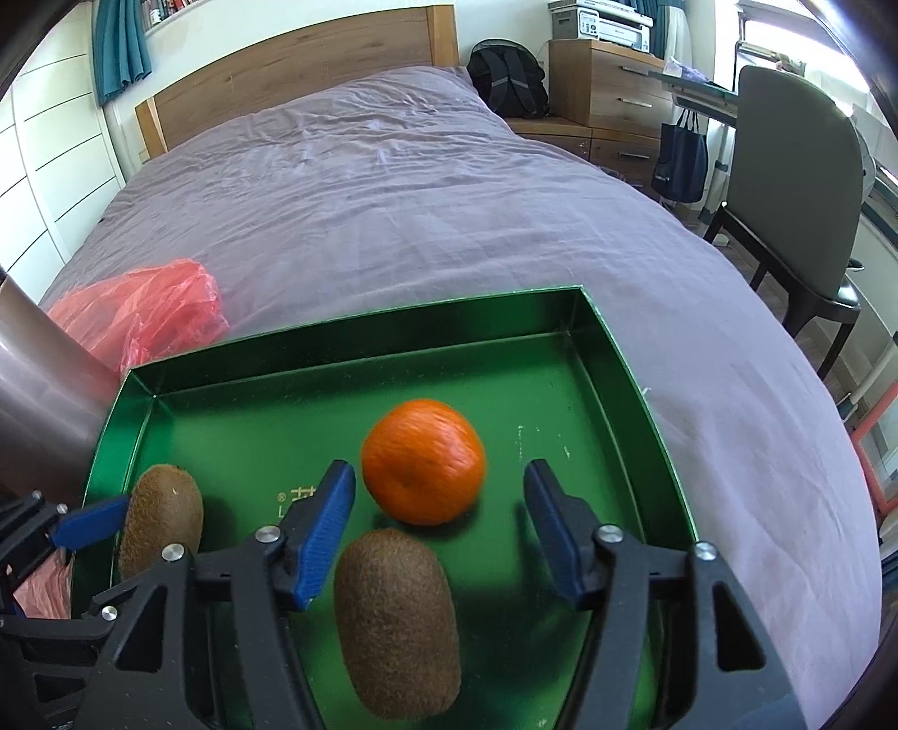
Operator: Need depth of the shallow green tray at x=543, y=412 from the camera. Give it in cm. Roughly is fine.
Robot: ~16 centimeters
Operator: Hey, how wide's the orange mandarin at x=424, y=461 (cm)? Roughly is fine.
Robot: ~5 centimeters
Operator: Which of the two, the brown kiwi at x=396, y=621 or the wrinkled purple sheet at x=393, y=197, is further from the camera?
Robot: the wrinkled purple sheet
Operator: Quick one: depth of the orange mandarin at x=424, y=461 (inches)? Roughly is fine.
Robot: ~4 inches
